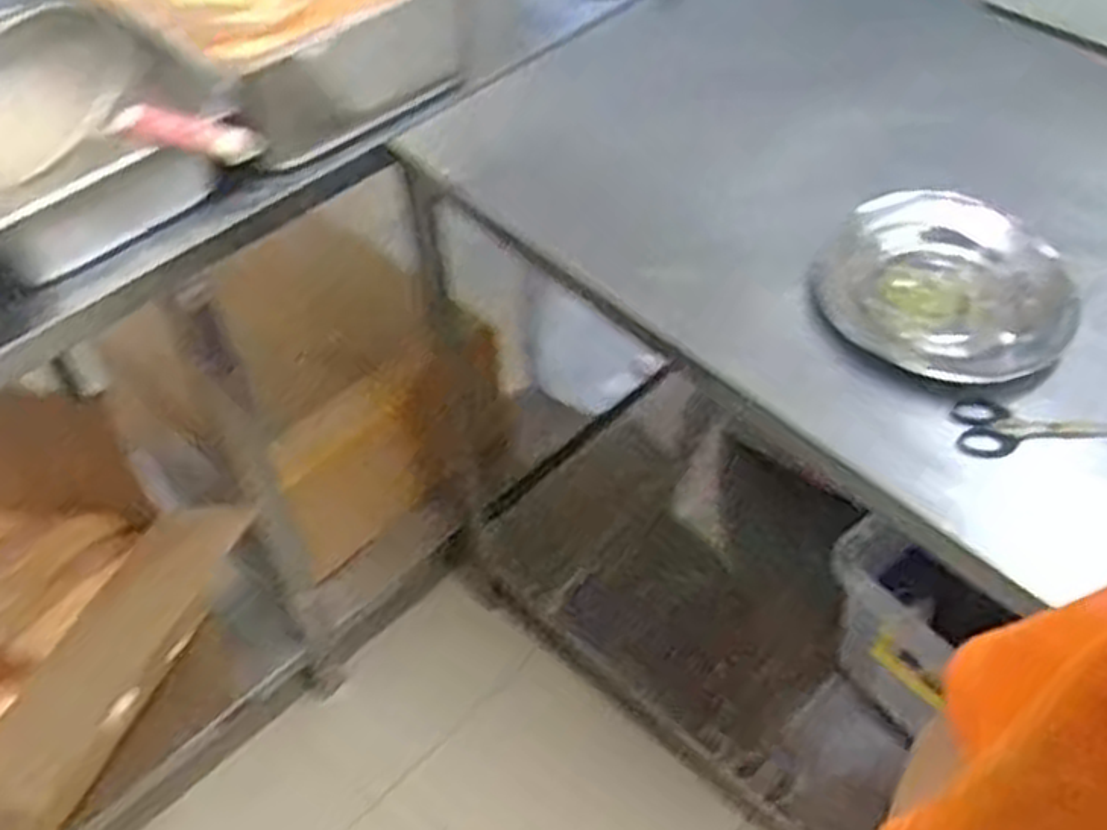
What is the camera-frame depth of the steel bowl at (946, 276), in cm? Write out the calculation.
Opposite edges: (810, 285), (1076, 285)
True span parallel to the image plane ≈ 24.2 cm
Span in the image = 1076 - 810 = 266 px
Focal length ≈ 1120 px
Distance = focal length × true span / span in the image = 1120 × 24.2 / 266 = 101.9 cm
